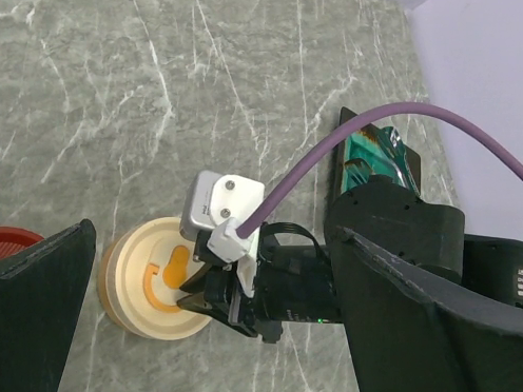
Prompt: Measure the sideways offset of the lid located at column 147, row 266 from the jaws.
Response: left 7.2 cm

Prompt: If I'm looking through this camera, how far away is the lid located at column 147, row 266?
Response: approximately 38.6 cm

